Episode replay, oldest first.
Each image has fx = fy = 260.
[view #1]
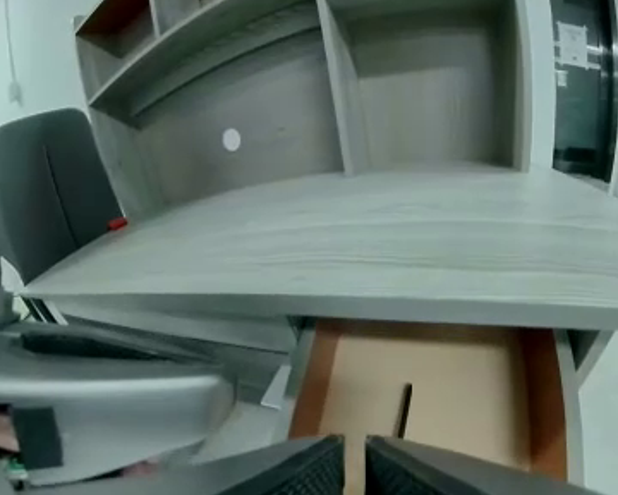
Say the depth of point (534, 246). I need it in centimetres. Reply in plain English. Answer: Its depth is about 10.1 cm.
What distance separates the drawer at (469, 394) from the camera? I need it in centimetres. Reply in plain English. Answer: It's 15.2 cm away.
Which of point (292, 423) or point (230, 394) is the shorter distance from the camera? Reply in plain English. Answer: Point (230, 394) is nearer the lens.
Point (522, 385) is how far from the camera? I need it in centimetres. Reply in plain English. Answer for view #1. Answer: The depth is 14.1 cm.
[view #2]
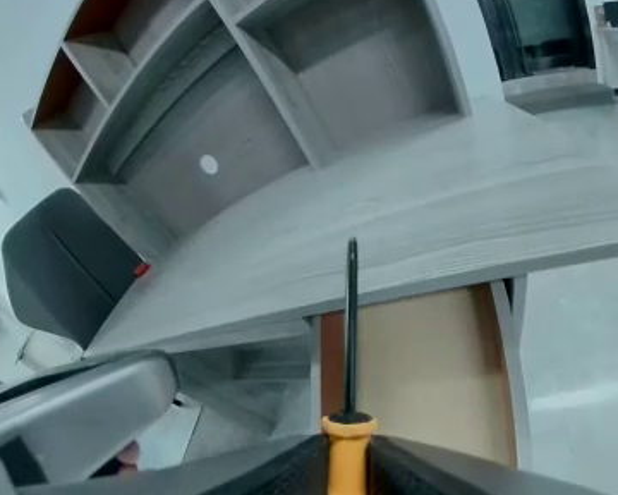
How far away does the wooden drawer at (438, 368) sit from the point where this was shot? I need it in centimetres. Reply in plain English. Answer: The depth is 21.6 cm.
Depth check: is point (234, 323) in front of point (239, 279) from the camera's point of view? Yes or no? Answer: Yes.
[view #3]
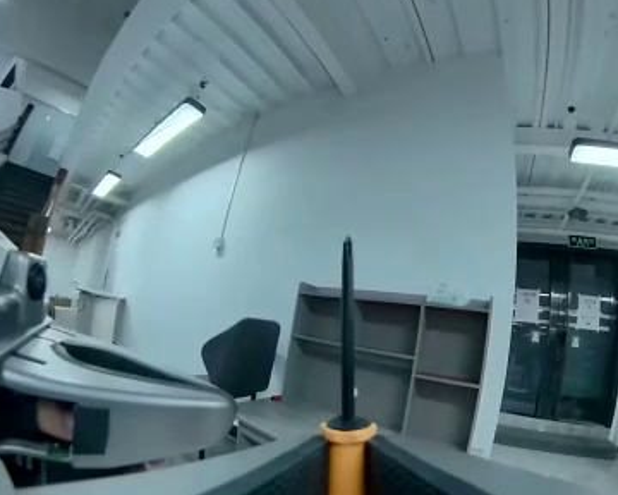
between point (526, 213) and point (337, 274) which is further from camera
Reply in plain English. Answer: Point (526, 213) sits farther back.
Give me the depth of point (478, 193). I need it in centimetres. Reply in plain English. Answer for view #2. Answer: Looks like 17.6 cm.
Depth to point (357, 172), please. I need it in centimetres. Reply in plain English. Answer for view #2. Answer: 35.1 cm, roughly.
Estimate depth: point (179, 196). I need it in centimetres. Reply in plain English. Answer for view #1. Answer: 73.5 cm from the camera.
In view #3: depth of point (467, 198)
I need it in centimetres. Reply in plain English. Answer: The depth is 106.2 cm.
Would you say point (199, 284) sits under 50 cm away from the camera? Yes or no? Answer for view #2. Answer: Yes.
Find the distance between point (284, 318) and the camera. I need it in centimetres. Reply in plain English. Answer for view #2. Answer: Approximately 19.9 cm.
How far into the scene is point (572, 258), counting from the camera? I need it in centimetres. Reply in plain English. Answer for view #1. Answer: Looks like 8.4 cm.
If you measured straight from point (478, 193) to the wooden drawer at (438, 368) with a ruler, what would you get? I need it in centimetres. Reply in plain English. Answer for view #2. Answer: approx 16.9 cm
